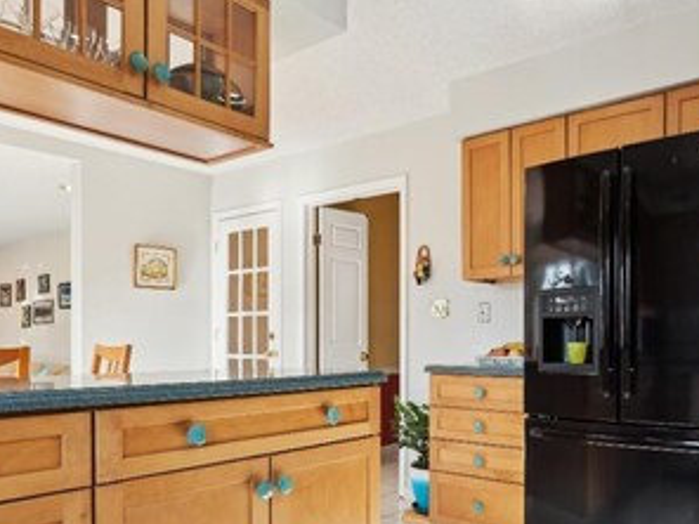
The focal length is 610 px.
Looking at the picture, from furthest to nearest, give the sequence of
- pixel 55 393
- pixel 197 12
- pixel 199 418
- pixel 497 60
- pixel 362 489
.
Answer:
pixel 497 60 → pixel 197 12 → pixel 362 489 → pixel 199 418 → pixel 55 393

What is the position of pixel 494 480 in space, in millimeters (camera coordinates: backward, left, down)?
(-2753, -707, 1056)

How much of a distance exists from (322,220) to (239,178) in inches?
39.4

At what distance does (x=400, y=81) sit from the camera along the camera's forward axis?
12.2 feet

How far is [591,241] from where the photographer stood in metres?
2.41

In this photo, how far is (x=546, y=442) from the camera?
243 centimetres

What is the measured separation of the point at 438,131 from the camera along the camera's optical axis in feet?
13.4

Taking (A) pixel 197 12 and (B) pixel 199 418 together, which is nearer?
(B) pixel 199 418

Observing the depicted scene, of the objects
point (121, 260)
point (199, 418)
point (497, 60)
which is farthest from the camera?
point (121, 260)

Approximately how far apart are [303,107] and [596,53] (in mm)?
1874

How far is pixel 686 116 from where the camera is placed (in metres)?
2.71

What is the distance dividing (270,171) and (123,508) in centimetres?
411

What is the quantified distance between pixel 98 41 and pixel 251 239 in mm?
3412

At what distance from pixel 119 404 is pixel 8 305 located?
32.3 feet

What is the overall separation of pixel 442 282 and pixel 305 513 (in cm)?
233

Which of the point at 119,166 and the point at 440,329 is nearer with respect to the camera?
the point at 440,329

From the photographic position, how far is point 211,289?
5623mm

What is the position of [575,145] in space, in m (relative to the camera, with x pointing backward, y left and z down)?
(-3.08, -1.16, -0.58)

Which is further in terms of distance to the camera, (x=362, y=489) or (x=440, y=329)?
(x=440, y=329)

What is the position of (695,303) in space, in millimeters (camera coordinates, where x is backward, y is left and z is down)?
(-2079, -1272, 150)

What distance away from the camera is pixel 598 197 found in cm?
240

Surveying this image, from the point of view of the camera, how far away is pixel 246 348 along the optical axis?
529 centimetres

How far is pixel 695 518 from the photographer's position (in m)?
1.97
